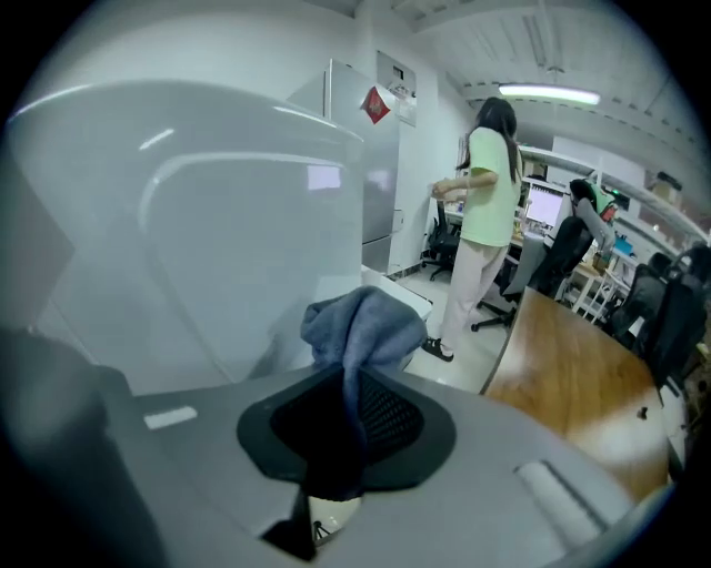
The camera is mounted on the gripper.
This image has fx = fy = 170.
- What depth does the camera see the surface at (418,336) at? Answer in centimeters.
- Maybe 10.7 centimeters.
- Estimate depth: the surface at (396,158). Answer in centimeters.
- About 82.4 centimeters from the camera.
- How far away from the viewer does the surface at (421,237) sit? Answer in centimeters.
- Estimated at 192.4 centimeters.
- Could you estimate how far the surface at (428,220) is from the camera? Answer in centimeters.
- Looks like 187.1 centimeters.
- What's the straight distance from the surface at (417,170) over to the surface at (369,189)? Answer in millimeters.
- approx 1006 millimeters
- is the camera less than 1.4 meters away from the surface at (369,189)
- Yes.
